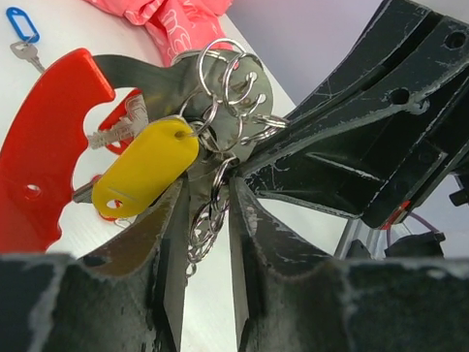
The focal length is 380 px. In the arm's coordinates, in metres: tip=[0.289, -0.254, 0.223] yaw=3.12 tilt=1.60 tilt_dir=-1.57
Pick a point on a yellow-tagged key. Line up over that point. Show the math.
Yellow-tagged key: at (165, 148)
Spot straight below the gripper: (207, 184)
Offset right in the picture ≈ -0.027 m
Offset up in the picture ≈ -0.003 m
Picture right, in the arm's axes = (cos(yaw), sin(yaw)) = (cos(3.12), sin(3.12)) = (-1.000, 0.022)
Picture up, in the arm's axes = (-sin(yaw), cos(yaw)) = (-0.022, -1.000)
Move = offset right × picture right + offset up × picture up = -0.027 × (-1.000, 0.022) + (-0.003) × (-0.022, -1.000) = (0.027, 0.002) m
New position = tip + move = (0.289, -0.254) + (0.027, 0.002) = (0.316, -0.252) m
Distance to move = √(0.027² + 0.002²) = 0.027 m
Lined up to begin with (within 0.02 m)? 0.027 ≥ 0.02, so no
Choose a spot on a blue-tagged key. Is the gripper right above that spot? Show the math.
Blue-tagged key: at (23, 25)
Spot straight below the gripper: (207, 184)
Offset right in the picture ≈ -0.099 m
Offset up in the picture ≈ 0.275 m
Picture right, in the arm's axes = (cos(yaw), sin(yaw)) = (cos(3.12), sin(3.12)) = (-1.000, 0.022)
Picture up, in the arm's axes = (-sin(yaw), cos(yaw)) = (-0.022, -1.000)
Move = offset right × picture right + offset up × picture up = -0.099 × (-1.000, 0.022) + 0.275 × (-0.022, -1.000) = (0.093, -0.277) m
New position = tip + move = (0.289, -0.254) + (0.093, -0.277) = (0.382, -0.531) m
Distance to move = √(0.093² + (-0.277)²) = 0.292 m
Lined up (within 0.02 m)? 0.292 ≥ 0.02, so no
